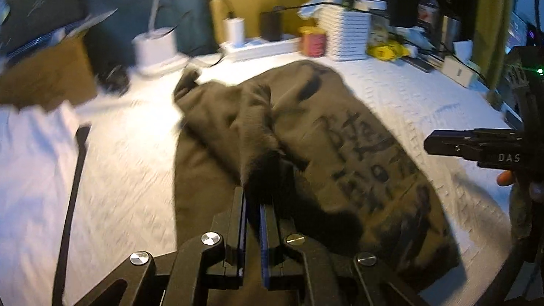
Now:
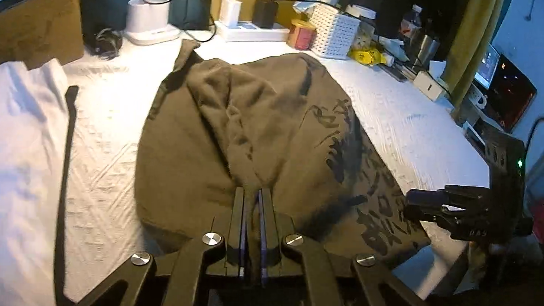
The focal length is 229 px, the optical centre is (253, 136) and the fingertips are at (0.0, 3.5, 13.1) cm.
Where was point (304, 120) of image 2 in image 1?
[310, 133]
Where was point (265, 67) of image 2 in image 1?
[265, 80]
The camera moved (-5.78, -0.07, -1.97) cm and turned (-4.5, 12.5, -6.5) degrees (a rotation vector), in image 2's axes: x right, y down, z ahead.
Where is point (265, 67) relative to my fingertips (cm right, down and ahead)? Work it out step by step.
Match in image 1: (265, 80)
Lens distortion: small
With the camera's turn undone = (265, 80) rotated by (4.5, -12.5, 6.5) degrees = (222, 59)
Disparity in x = 222 − 265 = -43 px
Pixels from centre = 222 − 253 = -31 px
Depth = (focal length × move right − pixels from centre × move ahead) ÷ disparity = (229 × (-5.78) − (-31) × (-1.97)) ÷ (-43) = (-1323.62 − 61.07) ÷ (-43) = -1384.69 ÷ (-43) = 32.2 cm
Right of the camera ≈ 1.8 cm
Down from the camera ≈ -10.1 cm
Offset = (right, down, depth) − fingertips = (1.8, -10.1, 32.2) − (0.0, 3.5, 13.1) = (1.8, -13.6, 19.1) cm
Would the fingertips close on that exact spot? no
